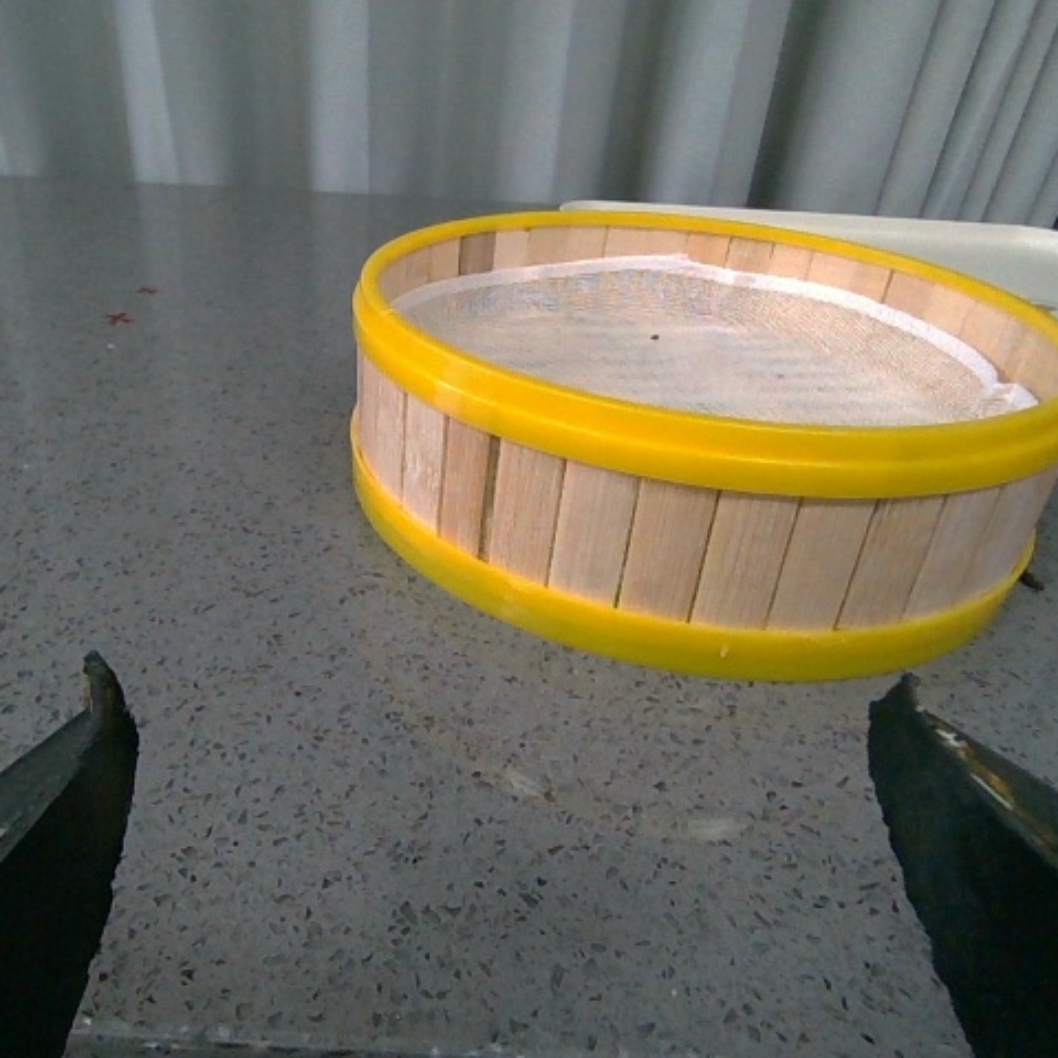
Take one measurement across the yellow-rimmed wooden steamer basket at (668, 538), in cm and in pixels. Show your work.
Physical size ≈ 18.2 cm
Edges: (357, 392), (1045, 498)
Apparent size = √((1045 − 357)² + (498 − 392)²) = 696 px
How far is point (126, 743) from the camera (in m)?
0.095
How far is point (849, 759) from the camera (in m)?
0.197
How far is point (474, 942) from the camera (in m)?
0.154
